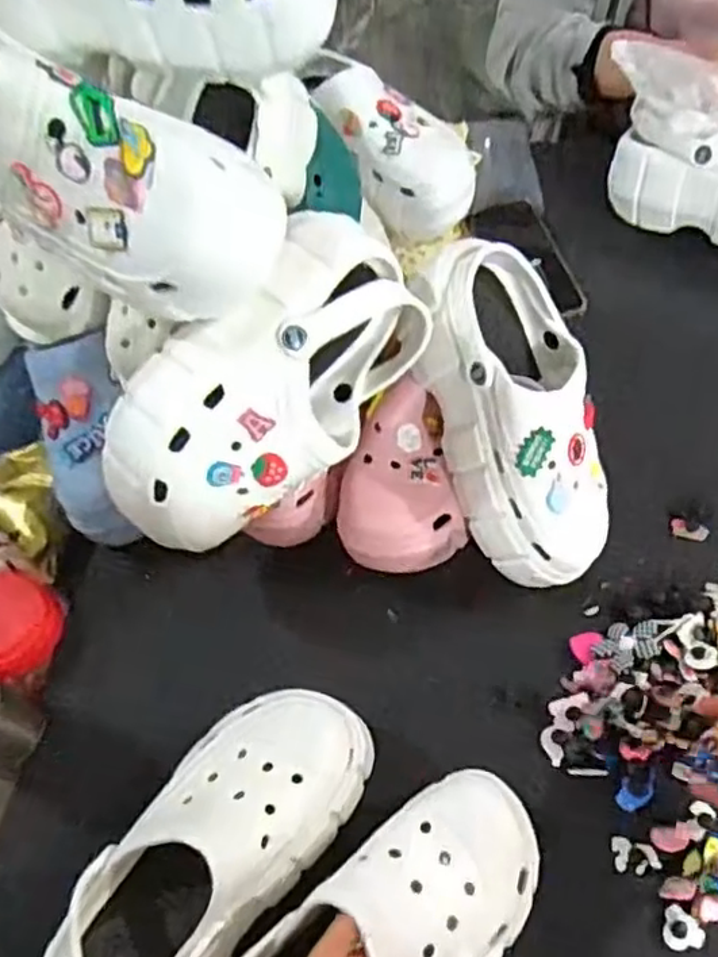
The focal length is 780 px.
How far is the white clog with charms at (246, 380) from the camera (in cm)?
57.2
